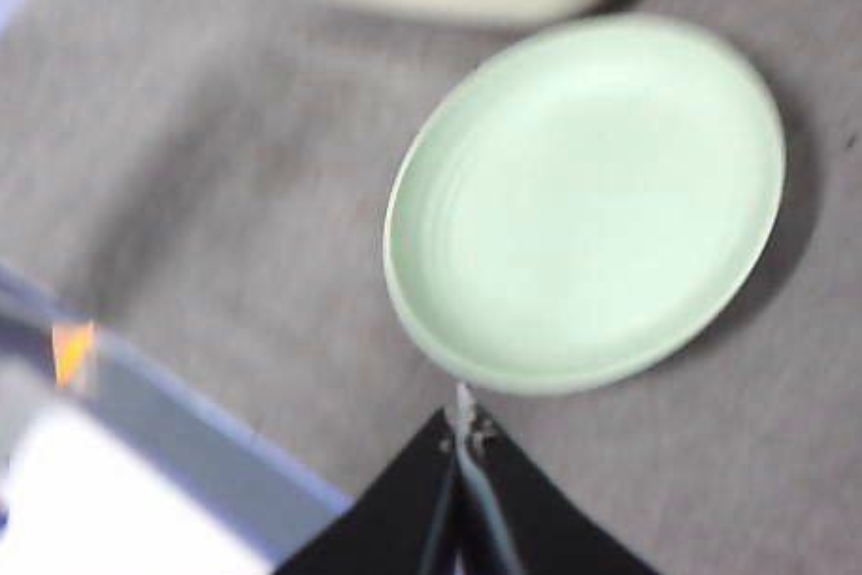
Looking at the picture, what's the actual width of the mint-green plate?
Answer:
About 19.9 centimeters.
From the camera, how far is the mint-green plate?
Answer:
About 42.2 centimeters.
